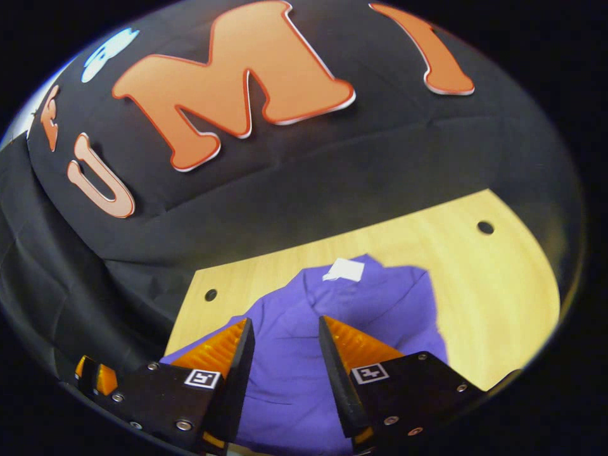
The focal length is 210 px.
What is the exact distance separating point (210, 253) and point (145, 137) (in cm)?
43.3

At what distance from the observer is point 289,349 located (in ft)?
1.12

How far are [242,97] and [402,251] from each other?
501mm

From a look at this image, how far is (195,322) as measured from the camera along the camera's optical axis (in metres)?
0.48

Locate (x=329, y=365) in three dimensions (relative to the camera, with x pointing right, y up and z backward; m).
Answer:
(0.017, -0.085, -0.089)

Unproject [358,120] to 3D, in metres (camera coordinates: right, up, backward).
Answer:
(0.098, 0.203, -0.291)

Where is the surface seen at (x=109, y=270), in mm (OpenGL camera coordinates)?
(-776, -189, -522)

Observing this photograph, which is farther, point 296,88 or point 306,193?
point 306,193

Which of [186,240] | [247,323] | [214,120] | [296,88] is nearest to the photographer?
[247,323]

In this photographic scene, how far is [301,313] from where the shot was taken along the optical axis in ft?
1.33

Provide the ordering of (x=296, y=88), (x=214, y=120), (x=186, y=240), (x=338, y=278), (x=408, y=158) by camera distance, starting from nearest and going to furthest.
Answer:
(x=296, y=88) < (x=214, y=120) < (x=408, y=158) < (x=338, y=278) < (x=186, y=240)

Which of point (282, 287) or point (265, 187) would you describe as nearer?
point (265, 187)

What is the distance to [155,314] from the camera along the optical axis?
0.66m

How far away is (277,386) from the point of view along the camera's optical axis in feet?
0.89

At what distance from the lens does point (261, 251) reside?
1.971ft

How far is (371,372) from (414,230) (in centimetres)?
53.0

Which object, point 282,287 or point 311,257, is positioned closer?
point 282,287

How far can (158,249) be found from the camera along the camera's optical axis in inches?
20.93

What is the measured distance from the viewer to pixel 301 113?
274mm

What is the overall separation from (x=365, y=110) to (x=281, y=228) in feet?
1.21

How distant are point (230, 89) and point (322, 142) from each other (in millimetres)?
183

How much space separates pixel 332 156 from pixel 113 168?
0.49 metres

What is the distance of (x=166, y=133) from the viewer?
0.26 m
